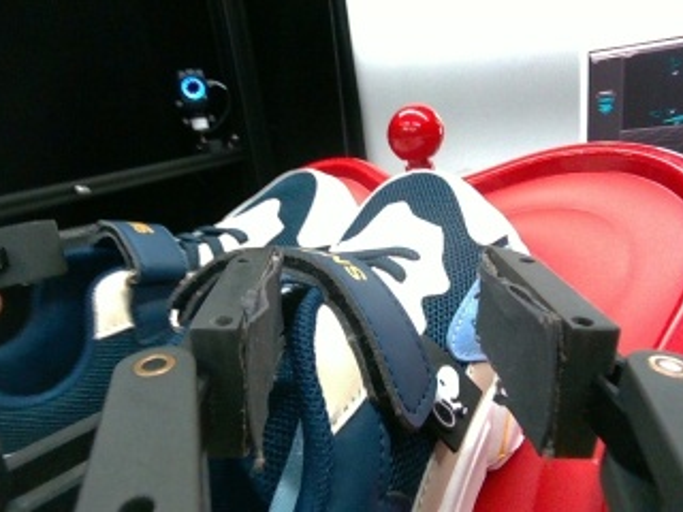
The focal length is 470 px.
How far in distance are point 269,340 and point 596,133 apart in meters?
1.496

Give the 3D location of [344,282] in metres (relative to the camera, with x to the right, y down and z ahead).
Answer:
(0.001, 0.007, 0.115)

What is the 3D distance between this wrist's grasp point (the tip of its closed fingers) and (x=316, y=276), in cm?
1.5

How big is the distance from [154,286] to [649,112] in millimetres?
1464

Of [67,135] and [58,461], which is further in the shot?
[67,135]

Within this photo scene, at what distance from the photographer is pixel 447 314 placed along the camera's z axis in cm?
14.3

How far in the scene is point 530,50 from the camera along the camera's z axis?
4.445ft

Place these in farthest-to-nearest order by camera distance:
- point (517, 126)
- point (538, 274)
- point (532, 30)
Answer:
1. point (517, 126)
2. point (532, 30)
3. point (538, 274)

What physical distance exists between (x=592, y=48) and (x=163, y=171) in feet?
3.980

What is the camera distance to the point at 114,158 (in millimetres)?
1138

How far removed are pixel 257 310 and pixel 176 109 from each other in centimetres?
132.2

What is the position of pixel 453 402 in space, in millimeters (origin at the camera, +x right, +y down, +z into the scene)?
(30, 39, 122)

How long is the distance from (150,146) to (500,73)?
1046 millimetres

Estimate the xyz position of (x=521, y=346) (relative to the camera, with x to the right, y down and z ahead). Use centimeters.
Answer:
(3.1, 1.5, 7.9)

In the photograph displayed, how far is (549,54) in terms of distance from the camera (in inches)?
52.51

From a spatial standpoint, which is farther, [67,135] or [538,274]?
[67,135]

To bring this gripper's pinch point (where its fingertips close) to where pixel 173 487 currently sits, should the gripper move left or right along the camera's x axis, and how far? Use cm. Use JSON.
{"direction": "left", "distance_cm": 2.6}

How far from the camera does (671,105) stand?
122.8cm

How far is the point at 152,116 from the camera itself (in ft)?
3.957

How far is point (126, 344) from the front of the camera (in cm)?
17.4

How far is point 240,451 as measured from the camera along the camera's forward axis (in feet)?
0.248

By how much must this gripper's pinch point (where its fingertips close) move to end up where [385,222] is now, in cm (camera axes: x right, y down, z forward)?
(0.9, -2.0, 7.7)

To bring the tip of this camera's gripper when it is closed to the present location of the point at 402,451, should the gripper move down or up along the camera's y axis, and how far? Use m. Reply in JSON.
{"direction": "down", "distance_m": 0.040}

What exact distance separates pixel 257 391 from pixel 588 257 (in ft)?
0.535

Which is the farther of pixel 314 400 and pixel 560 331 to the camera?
pixel 314 400

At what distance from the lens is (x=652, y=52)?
1.209m

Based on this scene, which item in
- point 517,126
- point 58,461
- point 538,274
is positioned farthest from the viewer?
point 517,126
